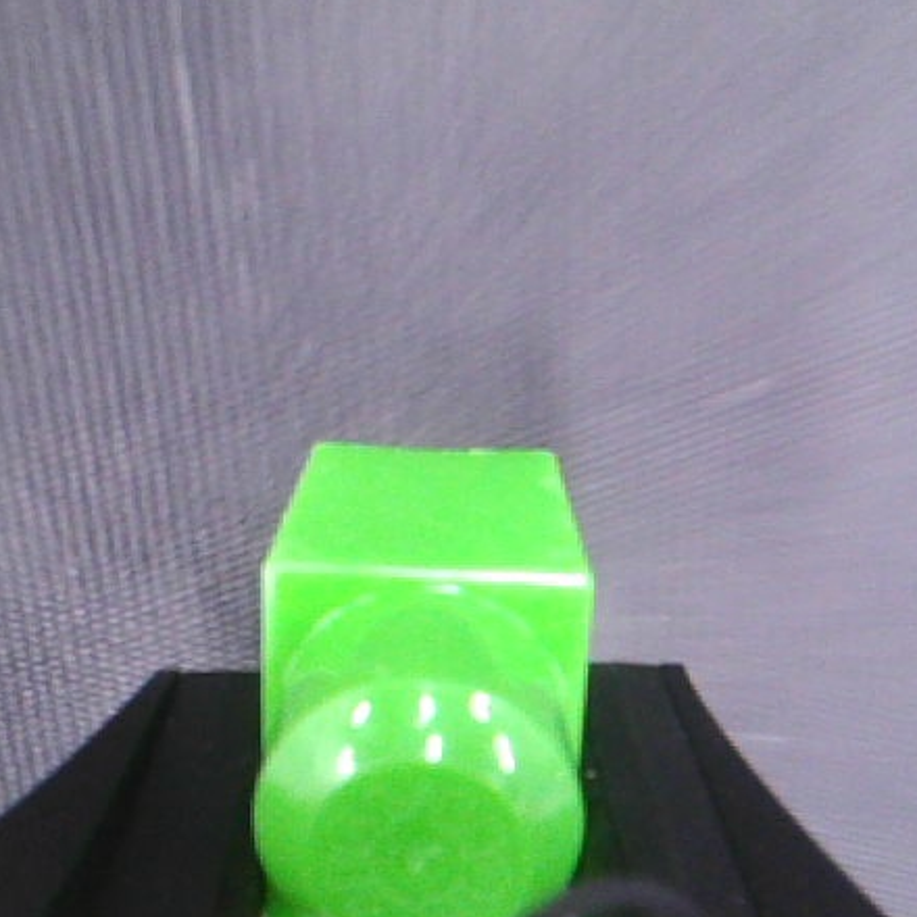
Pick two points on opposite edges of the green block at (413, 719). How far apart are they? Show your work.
Real size ≈ 2.7 cm
Edges: (263, 714), (579, 725)
Apparent size = √((579 − 263)² + (725 − 714)²) = 316 px
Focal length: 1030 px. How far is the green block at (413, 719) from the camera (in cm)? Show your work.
Depth = focal length × real size ÷ apparent size = 1030 × 2.7 ÷ 316 = 8.8 cm
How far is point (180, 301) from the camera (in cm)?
14.3
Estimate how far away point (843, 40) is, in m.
0.131
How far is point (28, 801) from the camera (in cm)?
8.0
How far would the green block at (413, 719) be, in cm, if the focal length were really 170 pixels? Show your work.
Depth = focal length × real size ÷ apparent size = 170 × 2.7 ÷ 316 = 1.5 cm
